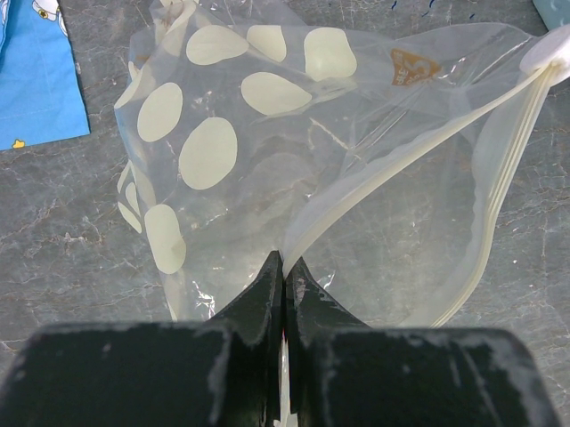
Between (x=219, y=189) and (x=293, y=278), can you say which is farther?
(x=219, y=189)

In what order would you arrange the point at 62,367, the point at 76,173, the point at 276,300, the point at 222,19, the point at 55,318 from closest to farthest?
the point at 62,367 → the point at 276,300 → the point at 222,19 → the point at 76,173 → the point at 55,318

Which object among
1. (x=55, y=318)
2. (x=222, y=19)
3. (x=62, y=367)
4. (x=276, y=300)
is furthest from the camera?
(x=55, y=318)

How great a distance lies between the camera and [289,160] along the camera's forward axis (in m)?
0.286

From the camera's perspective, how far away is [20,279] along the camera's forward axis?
0.326m

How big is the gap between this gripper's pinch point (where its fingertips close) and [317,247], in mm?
151

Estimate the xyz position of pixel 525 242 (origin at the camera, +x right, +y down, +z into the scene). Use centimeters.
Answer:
(19.3, 2.4, 28.3)

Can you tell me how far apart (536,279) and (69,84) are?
424mm

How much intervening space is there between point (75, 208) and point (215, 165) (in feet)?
0.451

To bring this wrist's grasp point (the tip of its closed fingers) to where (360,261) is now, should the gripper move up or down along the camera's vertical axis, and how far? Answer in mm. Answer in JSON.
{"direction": "down", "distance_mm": 22}

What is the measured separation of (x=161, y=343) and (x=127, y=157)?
299mm

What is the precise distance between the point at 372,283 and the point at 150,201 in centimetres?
20.3

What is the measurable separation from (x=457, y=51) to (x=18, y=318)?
45.6 centimetres

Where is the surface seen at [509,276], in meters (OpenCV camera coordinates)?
(0.184, 0.053, 0.289)

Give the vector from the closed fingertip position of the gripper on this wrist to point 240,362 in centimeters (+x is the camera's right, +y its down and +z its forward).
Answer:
(-0.4, -0.1, -10.7)

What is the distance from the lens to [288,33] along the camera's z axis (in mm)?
269

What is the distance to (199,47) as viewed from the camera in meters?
0.273

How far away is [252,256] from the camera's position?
0.991 feet

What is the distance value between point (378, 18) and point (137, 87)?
0.199 m

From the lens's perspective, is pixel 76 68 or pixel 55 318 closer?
pixel 76 68

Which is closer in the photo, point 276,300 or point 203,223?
point 276,300

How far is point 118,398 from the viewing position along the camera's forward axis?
3.0cm

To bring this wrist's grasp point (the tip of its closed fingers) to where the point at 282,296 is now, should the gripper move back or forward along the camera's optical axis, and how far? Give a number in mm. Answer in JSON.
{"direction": "back", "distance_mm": 49}

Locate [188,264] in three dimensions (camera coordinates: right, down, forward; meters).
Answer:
(-0.090, 0.045, 0.304)

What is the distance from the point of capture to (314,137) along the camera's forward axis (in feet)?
0.919

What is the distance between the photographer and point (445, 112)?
26.6 centimetres

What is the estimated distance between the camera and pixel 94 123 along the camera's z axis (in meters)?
0.295
